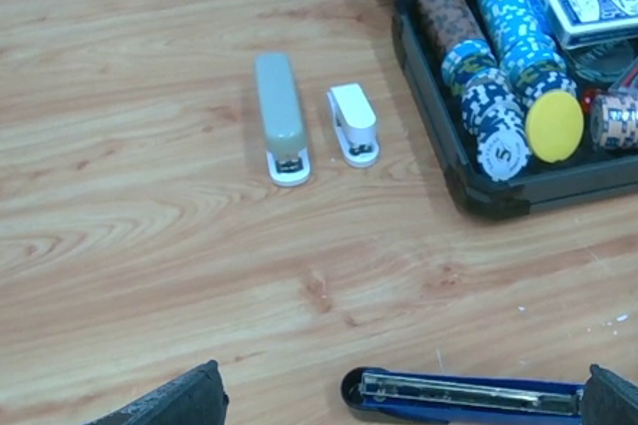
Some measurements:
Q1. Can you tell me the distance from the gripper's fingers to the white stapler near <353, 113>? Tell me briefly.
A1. The straight-line distance between the gripper tips and the white stapler near <353, 113> is 340 mm.

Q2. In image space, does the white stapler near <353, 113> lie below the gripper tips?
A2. No.

